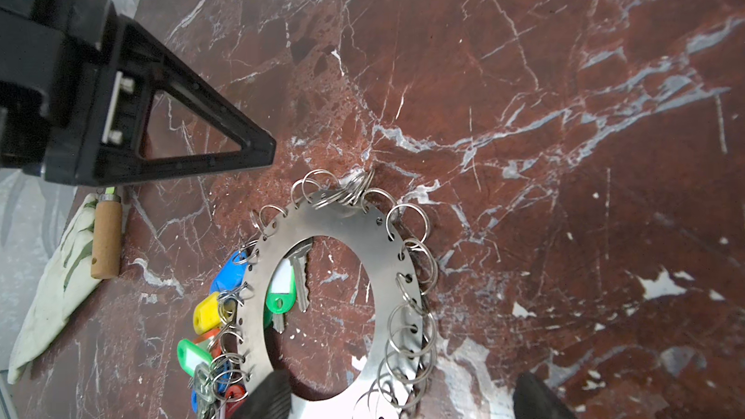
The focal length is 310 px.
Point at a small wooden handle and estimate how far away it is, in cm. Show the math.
Location: (107, 227)
Edges: (104, 279), (110, 200)
Span in the image = sqrt((110 - 104)^2 + (279 - 200)^2) = 79 px
Physical span: about 8.2 cm
Depth = focal length * physical span / span in the image = 310 * 8.2 / 79 = 32.2 cm
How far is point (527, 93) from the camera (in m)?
0.154
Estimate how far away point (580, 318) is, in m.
0.124
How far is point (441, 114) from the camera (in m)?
0.177
